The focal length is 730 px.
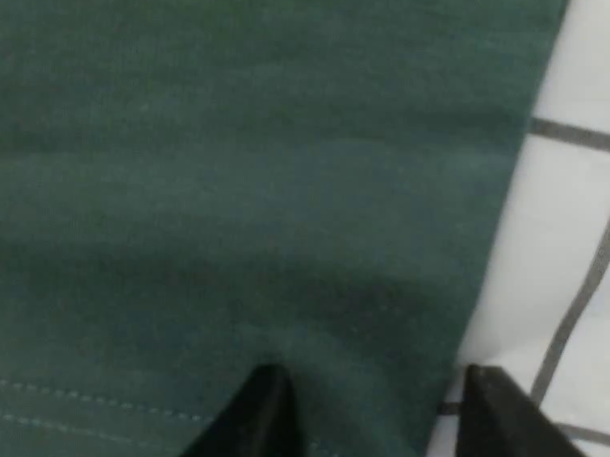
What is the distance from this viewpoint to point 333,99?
0.321ft

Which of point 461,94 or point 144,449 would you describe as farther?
point 144,449

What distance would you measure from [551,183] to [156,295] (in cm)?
6.2

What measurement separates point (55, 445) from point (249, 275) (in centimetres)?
4.9

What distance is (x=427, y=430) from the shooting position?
114mm

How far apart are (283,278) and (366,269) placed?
0.012 m

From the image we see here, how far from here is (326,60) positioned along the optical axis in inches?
3.77

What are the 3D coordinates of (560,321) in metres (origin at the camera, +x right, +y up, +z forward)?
(0.039, -0.014, 0.110)

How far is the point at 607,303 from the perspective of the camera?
0.354 feet

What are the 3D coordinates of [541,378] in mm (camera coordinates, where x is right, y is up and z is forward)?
(38, -24, 114)

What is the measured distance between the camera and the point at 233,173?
0.105 meters

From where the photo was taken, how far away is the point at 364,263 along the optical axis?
0.106 metres

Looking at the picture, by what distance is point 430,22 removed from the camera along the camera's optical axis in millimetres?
93

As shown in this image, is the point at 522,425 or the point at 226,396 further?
the point at 226,396

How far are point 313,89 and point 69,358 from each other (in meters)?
0.060

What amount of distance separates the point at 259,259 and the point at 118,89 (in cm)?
3.1

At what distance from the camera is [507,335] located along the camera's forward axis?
0.367ft

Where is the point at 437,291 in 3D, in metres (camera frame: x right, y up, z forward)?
(0.020, -0.009, 0.108)

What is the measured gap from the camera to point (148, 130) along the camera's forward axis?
0.104 metres
